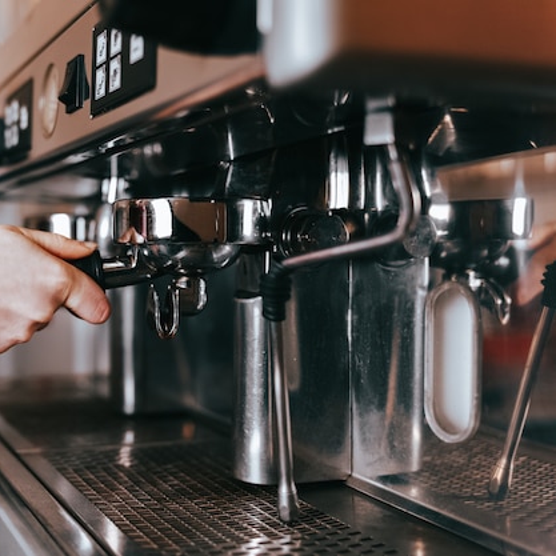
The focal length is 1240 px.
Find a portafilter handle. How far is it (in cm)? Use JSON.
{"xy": [115, 270], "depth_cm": 77.0}
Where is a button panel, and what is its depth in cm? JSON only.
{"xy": [120, 67], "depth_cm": 69.8}
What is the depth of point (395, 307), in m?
0.807
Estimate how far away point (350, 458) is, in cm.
82.2
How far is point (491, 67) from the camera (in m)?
0.560
